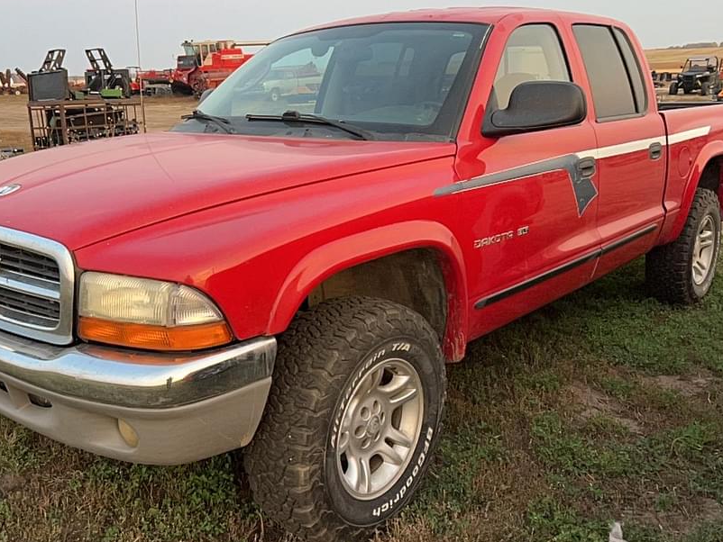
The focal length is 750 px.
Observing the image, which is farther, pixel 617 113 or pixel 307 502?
pixel 617 113

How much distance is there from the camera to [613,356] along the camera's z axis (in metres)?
4.25

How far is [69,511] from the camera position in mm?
2731

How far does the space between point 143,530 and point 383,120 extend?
1.84 meters

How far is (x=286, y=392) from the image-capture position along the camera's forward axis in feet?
7.56

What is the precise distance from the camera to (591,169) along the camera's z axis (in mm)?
3638

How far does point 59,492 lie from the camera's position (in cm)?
281

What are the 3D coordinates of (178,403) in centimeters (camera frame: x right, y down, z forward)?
(-50, 36, 202)

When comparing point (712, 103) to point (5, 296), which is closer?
point (5, 296)

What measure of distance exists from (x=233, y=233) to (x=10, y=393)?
0.92 meters

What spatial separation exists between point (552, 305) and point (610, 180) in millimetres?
1446

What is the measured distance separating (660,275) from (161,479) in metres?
3.50

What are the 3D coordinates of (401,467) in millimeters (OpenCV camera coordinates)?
(145, 715, 2737)

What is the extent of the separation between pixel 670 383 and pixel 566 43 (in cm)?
182

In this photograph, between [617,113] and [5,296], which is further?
[617,113]

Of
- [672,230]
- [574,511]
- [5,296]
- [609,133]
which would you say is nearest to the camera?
[5,296]

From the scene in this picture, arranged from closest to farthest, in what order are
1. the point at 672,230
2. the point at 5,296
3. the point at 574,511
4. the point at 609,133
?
1. the point at 5,296
2. the point at 574,511
3. the point at 609,133
4. the point at 672,230

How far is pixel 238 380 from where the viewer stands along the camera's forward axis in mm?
2103

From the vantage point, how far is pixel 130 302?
203 cm

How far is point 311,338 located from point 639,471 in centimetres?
158

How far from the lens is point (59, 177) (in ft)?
8.32

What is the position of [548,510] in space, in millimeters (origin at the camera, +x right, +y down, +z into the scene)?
(682, 878, 2783)

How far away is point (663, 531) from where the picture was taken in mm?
2711
